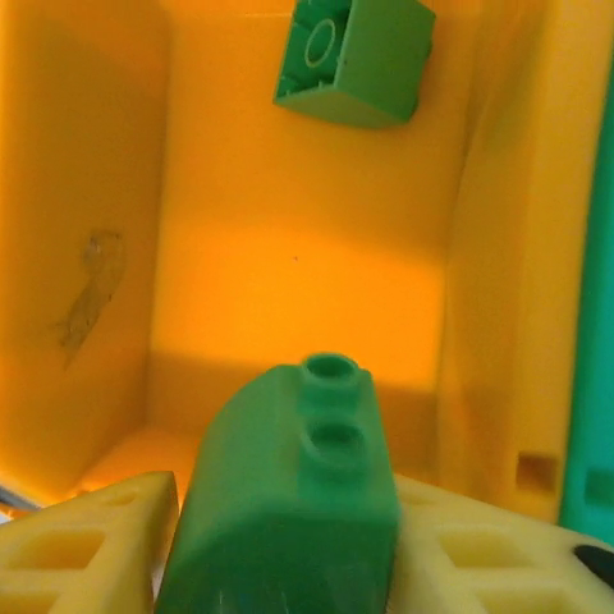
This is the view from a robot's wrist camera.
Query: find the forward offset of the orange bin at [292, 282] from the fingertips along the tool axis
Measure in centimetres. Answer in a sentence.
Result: Measured along the approach axis, the fingertips are short of the orange bin at [292, 282] by 8.6 centimeters.
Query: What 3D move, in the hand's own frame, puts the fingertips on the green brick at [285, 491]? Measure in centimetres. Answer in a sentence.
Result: The fingertips will meet the green brick at [285, 491] after a gripper-frame move of 0.2 centimeters to the right, 2.1 centimeters up and 1.8 centimeters back.
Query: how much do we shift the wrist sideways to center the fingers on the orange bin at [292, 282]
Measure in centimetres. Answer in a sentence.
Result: Measured sideways from the fingers, the position of the orange bin at [292, 282] is 0.9 centimeters to the right.
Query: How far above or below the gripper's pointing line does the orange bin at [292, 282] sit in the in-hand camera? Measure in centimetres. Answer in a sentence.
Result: The vertical component of the orange bin at [292, 282]'s offset from the gripper axis, in the wrist image, is 0.7 centimeters up.
